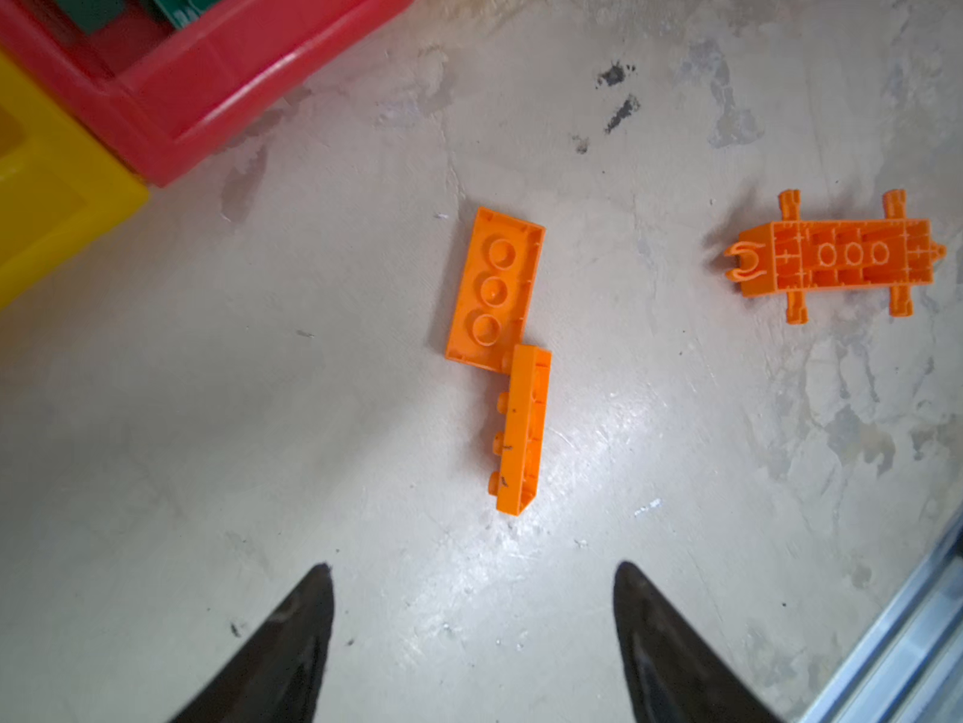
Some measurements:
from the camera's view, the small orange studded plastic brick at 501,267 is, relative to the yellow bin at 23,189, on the right.
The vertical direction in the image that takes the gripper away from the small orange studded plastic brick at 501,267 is down.
